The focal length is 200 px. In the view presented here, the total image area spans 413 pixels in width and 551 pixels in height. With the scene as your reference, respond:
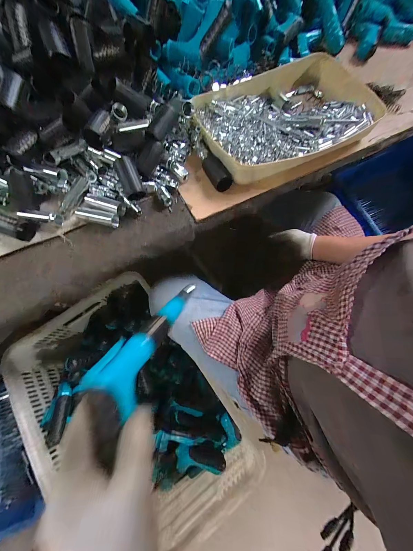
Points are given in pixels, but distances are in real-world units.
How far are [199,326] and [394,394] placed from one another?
314 mm

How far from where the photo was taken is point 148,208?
377mm

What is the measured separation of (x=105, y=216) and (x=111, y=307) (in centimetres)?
40.4

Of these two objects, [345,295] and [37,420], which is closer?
[345,295]

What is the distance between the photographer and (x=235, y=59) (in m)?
0.44

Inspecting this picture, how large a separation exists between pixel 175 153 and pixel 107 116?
125mm

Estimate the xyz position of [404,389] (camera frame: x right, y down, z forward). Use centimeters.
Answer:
(13.2, 7.6, 13.5)

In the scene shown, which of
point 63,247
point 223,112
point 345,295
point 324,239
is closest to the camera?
point 345,295

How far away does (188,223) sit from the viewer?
367mm

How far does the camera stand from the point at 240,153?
1.140 ft

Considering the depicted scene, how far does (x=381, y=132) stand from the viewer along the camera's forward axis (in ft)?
1.40

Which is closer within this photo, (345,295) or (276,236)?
(345,295)

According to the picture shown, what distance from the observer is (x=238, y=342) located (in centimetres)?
40.2

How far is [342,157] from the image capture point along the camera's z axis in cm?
41.1

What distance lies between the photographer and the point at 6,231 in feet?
1.11

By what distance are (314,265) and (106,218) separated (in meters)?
0.47

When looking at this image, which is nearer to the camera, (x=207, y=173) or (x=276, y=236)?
(x=207, y=173)

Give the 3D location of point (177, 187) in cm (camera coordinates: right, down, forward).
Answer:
(-5.4, -16.4, 37.9)

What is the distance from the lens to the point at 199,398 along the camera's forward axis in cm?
64.2

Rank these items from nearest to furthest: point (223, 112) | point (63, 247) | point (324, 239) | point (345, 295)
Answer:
1. point (345, 295)
2. point (63, 247)
3. point (223, 112)
4. point (324, 239)

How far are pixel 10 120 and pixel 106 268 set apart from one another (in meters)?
0.28

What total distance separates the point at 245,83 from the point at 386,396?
56.0cm

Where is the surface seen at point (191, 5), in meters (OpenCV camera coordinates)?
(-0.027, -0.502, 0.378)
